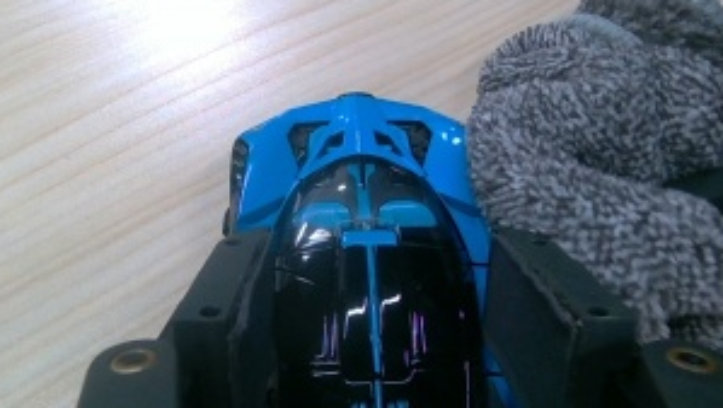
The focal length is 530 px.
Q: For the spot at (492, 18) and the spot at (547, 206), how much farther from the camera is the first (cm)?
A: My estimate is 10.0 cm.
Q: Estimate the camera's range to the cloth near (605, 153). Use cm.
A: Looks like 11.6 cm.
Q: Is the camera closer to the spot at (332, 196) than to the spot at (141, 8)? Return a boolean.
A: True
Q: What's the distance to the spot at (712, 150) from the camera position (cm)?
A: It's 11.6 cm away.
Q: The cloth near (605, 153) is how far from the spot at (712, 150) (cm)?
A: 2.2 cm
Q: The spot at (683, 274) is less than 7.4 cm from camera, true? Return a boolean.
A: False
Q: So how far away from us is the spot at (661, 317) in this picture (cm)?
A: It's about 10.0 cm away.
